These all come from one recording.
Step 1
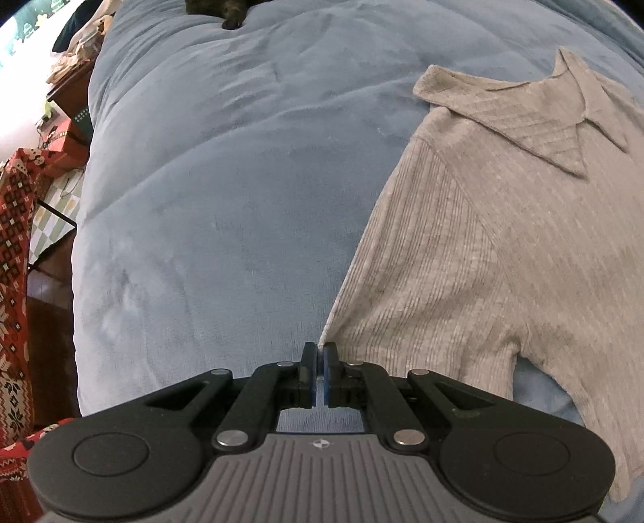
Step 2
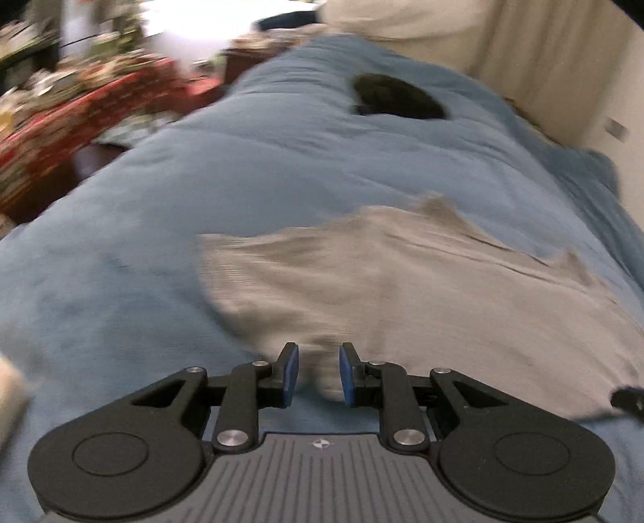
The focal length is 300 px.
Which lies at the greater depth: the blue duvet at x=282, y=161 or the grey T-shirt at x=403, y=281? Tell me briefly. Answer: Probably the blue duvet.
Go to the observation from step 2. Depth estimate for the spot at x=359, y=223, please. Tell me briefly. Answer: Estimated at 31.5 cm.
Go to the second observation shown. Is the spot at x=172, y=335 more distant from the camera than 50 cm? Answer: No.
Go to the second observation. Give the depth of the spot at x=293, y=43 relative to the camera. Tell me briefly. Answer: The camera is 116.5 cm from the spot at x=293, y=43.
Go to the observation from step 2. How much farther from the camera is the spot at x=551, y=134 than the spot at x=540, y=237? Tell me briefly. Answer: Close to 80.5 cm.
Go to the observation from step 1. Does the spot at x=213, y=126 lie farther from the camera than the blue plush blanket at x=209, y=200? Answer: Yes.
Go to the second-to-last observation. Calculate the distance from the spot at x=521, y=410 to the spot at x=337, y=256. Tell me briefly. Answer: I'd say 15.0 cm.
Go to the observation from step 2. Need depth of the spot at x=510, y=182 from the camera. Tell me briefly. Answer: Looks like 50.8 cm.
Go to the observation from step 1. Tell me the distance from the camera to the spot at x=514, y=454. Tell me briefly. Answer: Its depth is about 4.9 cm.
